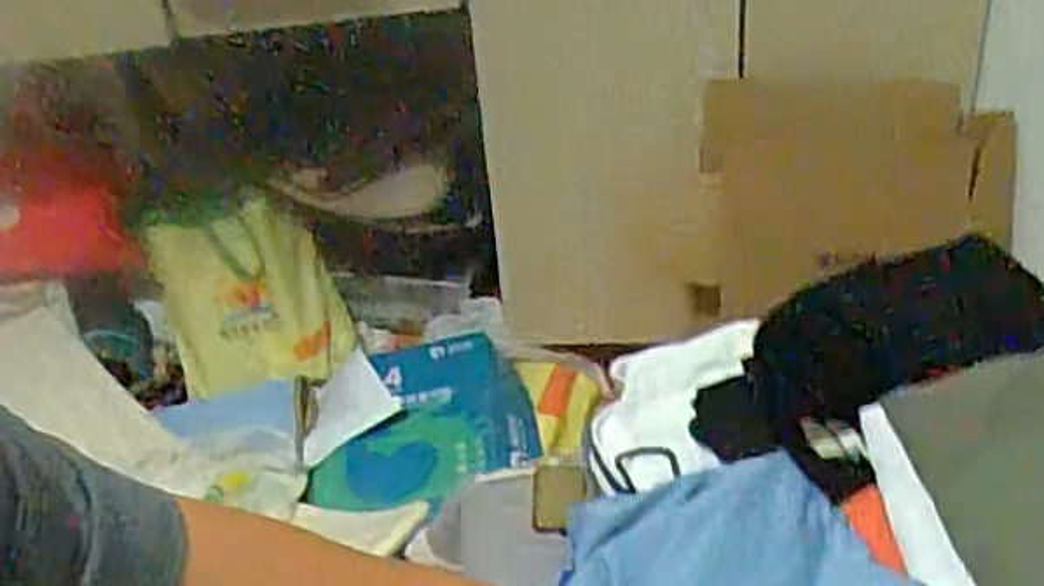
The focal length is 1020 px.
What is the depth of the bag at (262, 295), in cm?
166.8
